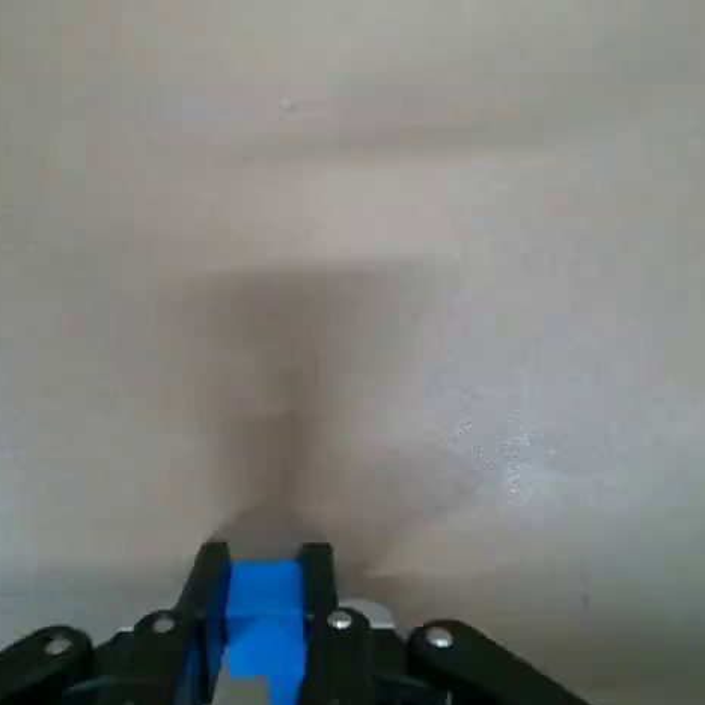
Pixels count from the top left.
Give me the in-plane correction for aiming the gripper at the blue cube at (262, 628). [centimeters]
left: 0.1 cm, down: 0.2 cm
